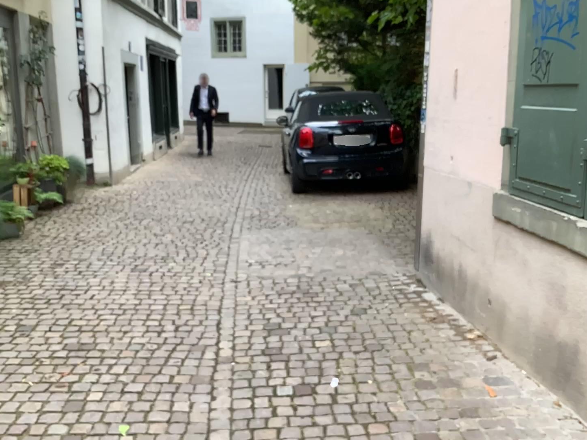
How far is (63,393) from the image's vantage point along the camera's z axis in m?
3.23

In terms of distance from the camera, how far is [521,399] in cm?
312

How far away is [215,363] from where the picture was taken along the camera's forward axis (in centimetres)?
363

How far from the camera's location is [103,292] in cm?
476

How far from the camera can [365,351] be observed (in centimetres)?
375

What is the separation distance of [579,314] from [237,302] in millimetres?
2428

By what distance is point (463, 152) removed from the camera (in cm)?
412

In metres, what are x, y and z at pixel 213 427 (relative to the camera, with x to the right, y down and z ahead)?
(-0.36, 0.93, 2.92)

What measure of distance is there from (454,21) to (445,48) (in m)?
0.21

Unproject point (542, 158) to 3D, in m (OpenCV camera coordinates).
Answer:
(1.20, -0.29, 3.17)

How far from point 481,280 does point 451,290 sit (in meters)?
0.52

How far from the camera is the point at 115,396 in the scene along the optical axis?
3.21 meters

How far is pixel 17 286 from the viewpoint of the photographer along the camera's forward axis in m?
4.86

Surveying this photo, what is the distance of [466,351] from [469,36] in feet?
6.11

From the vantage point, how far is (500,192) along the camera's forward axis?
3630 millimetres

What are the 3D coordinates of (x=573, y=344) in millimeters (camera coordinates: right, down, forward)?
(1250, 558, 2944)
